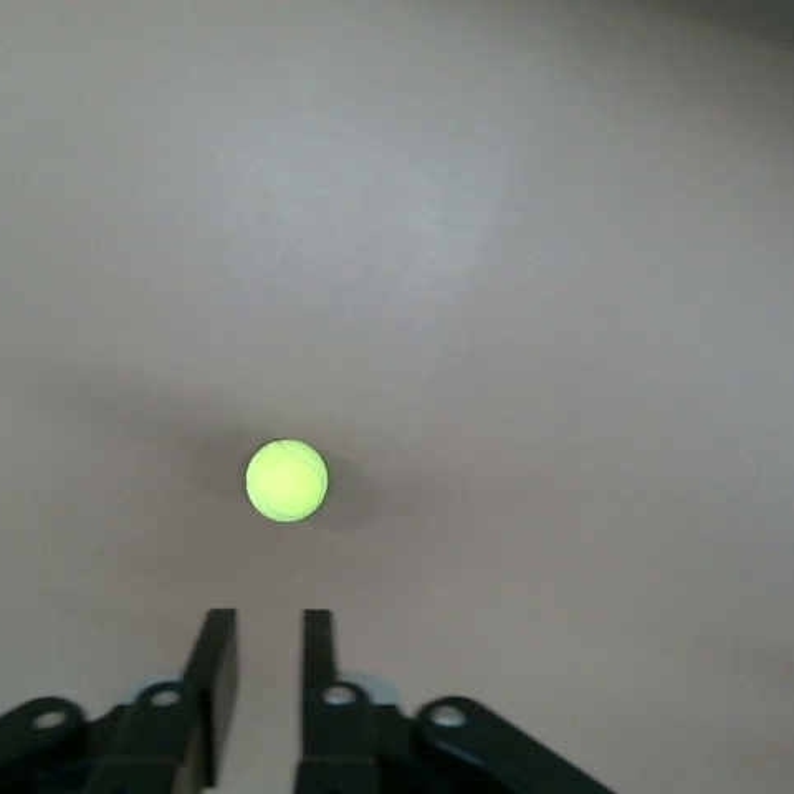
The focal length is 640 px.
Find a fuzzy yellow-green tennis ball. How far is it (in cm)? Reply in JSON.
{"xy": [286, 470], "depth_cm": 47.5}
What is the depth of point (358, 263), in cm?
51.5
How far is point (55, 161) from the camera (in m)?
0.503
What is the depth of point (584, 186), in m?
0.502
